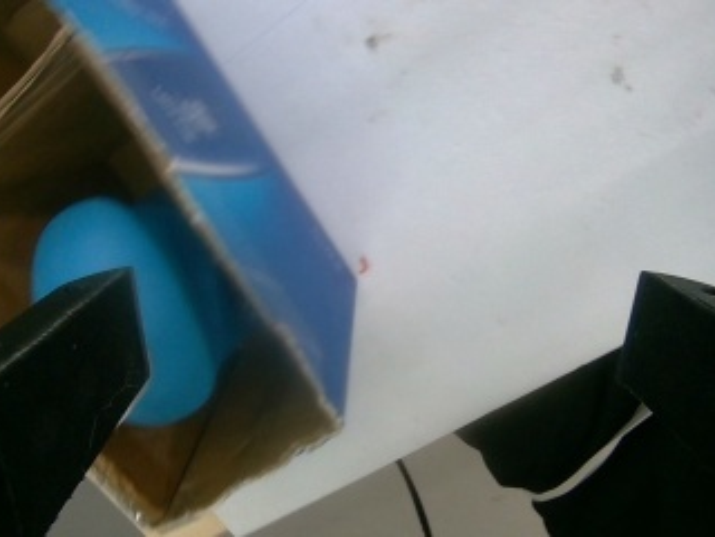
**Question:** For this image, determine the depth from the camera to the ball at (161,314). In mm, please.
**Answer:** Close to 156 mm.

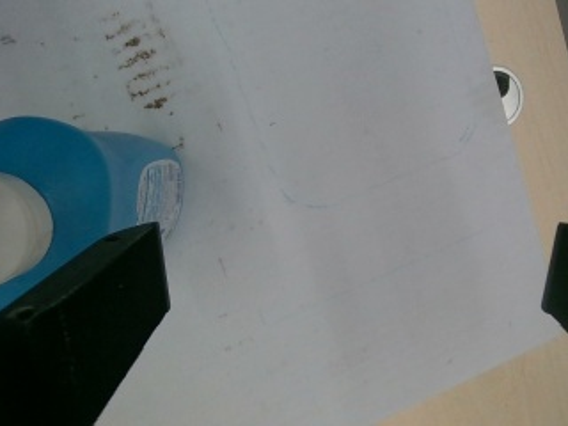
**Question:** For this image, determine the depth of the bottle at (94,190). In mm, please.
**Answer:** Close to 139 mm.

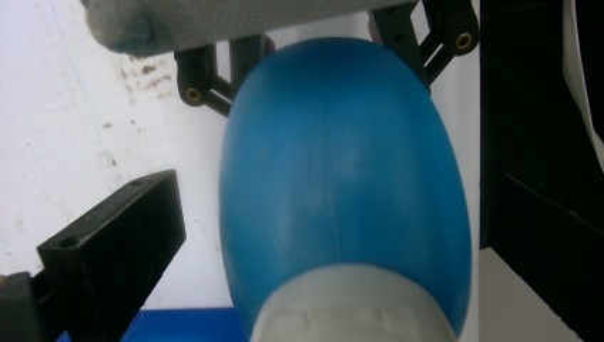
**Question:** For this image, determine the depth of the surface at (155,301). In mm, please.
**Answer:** Close to 302 mm.

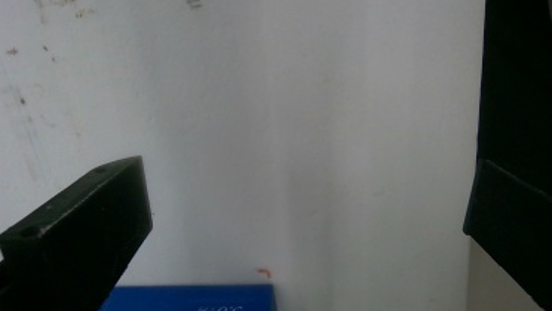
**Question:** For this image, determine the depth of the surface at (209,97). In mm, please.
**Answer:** Close to 205 mm.

